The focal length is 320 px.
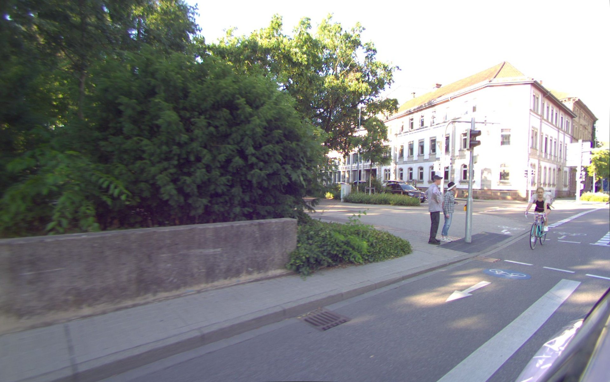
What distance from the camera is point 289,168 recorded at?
18.3ft

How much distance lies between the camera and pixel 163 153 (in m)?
4.72

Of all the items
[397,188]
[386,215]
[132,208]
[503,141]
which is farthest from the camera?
[503,141]

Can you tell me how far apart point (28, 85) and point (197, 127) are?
3031 millimetres

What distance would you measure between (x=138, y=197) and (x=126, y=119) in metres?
1.14

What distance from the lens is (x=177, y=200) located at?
472cm

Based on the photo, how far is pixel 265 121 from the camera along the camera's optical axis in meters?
5.16

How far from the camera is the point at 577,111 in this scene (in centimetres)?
4671

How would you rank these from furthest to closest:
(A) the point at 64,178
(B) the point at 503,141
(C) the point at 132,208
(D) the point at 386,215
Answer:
(B) the point at 503,141 > (D) the point at 386,215 > (C) the point at 132,208 > (A) the point at 64,178

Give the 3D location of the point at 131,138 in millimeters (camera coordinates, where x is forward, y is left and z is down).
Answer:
(4578, 2462, -674)

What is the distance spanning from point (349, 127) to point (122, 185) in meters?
31.0

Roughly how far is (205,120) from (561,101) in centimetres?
5071

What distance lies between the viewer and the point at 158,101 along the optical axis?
17.6 ft

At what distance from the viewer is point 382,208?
17549mm

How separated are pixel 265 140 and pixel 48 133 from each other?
3.69 meters

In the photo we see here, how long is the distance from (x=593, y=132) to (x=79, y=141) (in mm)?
82391

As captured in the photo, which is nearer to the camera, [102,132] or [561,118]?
[102,132]

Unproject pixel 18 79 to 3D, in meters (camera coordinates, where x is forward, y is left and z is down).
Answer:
(5.08, 4.55, -1.67)

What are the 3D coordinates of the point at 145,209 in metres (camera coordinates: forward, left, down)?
(5.15, 2.55, 0.34)

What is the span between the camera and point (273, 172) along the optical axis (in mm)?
5738

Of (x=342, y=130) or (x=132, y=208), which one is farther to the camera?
(x=342, y=130)

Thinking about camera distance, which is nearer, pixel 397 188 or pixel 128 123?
pixel 128 123

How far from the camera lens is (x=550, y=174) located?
39.4m
